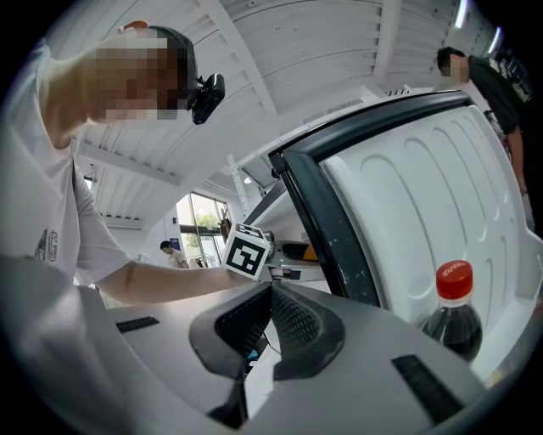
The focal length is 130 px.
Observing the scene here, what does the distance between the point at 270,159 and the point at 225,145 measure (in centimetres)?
204.7

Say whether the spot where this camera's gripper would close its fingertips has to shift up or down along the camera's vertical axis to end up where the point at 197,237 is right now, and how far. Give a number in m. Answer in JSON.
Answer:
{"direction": "down", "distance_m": 0.650}

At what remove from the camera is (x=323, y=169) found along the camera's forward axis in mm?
107

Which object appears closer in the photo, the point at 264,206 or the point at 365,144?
the point at 365,144

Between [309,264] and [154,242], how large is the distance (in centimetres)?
393.4

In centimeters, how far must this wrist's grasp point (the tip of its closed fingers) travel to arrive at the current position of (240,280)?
12.6

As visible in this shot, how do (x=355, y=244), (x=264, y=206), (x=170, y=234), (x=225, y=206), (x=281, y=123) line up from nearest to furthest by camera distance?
(x=355, y=244)
(x=264, y=206)
(x=281, y=123)
(x=170, y=234)
(x=225, y=206)

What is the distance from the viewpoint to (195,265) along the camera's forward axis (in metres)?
3.308

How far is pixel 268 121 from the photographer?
155.4 centimetres

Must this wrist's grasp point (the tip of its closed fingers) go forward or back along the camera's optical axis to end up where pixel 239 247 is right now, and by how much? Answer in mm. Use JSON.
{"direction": "forward", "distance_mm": 84}

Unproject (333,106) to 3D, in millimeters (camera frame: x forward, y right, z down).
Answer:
(1405, 893, -1610)

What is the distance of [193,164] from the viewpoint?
1.829 m

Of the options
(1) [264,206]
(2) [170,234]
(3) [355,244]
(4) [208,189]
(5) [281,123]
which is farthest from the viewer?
(4) [208,189]

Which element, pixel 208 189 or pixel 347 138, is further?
pixel 208 189

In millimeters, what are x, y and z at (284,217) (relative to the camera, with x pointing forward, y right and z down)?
(311, 31, -2)

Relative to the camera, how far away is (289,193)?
0.398 feet

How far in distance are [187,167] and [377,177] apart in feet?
7.966

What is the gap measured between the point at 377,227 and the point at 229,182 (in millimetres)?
6105

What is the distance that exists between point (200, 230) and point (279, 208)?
5.051 m

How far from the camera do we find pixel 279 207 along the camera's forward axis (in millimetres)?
229

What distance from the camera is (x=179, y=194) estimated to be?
205.2 centimetres

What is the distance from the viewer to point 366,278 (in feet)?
0.273

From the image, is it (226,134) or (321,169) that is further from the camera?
(226,134)

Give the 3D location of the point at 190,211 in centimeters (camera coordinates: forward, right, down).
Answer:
(433.0, -305.5, -25.3)

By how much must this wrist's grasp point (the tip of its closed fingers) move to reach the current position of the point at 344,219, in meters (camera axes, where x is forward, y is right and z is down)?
(-0.012, 0.064, -0.052)

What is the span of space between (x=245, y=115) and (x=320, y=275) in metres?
1.982

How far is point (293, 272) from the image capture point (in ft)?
0.654
